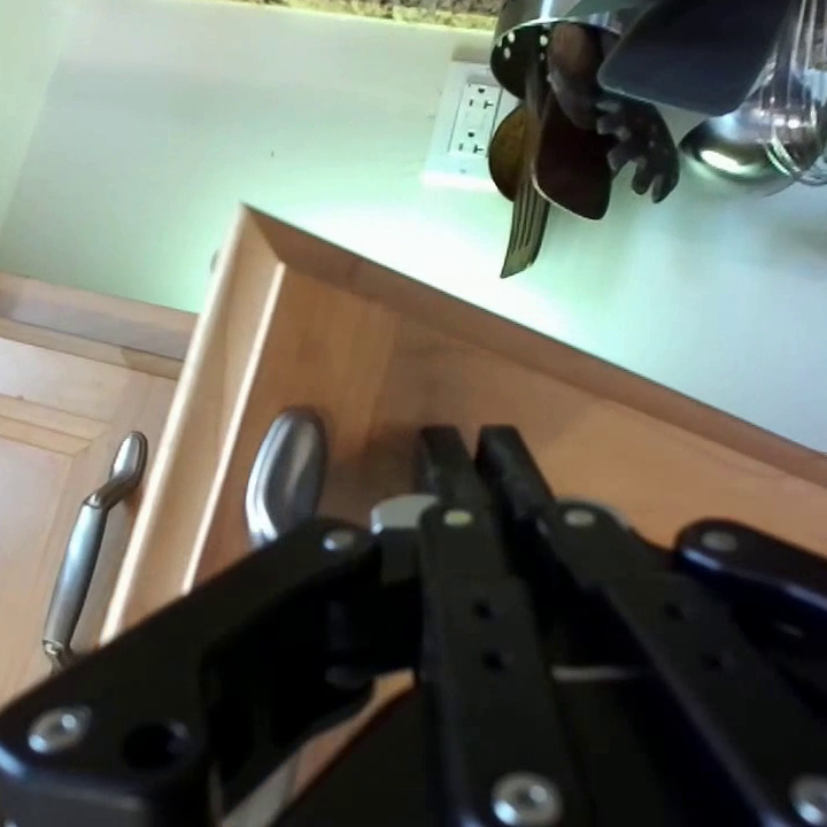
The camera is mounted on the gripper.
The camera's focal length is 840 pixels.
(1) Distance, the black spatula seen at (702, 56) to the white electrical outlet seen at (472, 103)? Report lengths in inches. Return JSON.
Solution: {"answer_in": 11.5}
